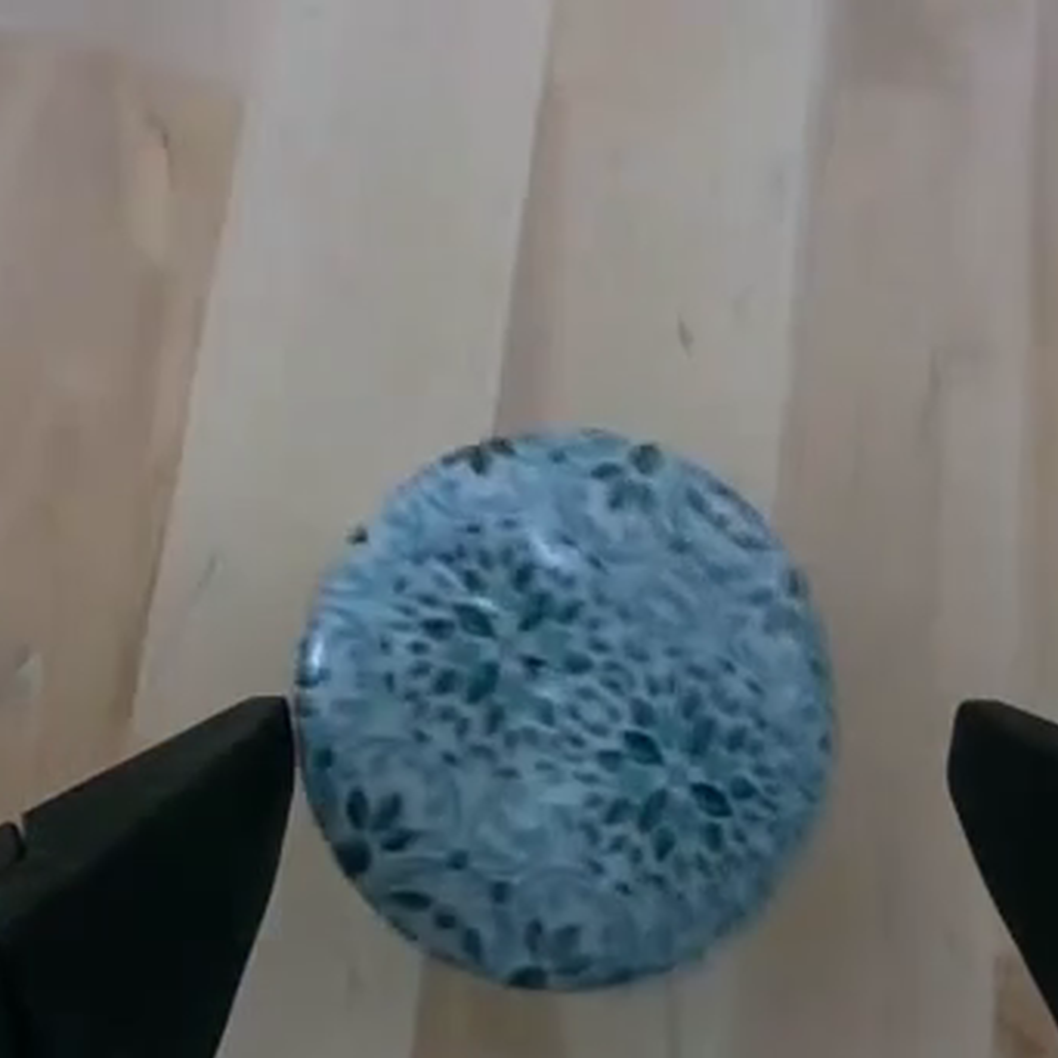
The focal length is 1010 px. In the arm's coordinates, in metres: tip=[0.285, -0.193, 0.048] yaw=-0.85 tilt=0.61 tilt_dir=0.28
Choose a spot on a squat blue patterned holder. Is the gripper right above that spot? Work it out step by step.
Squat blue patterned holder: pixel (561, 709)
Going straight down, the gripper lands at: (630, 740)
Error right in the image ≈ -0.010 m
Error up in the image ≈ 0.002 m
Image right, in the arm's axes = (cos(yaw), sin(yaw)) = (cos(-0.85), sin(-0.85)) = (0.660, -0.751)
Image up, in the arm's axes = (-sin(yaw), cos(yaw)) = (0.751, 0.660)
Move = error right * image right + error up * image up = -0.010 * (0.660, -0.751) + 0.002 * (0.751, 0.660) = (-0.005, 0.009) m
Goal = tip + move = (0.285, -0.193) + (-0.005, 0.009) = (0.280, -0.184) m
Distance to move = sqrt((-0.005)^2 + 0.009^2) = 0.010 m
Lined up (within 0.02 m)? 0.010 < 0.02, so yes
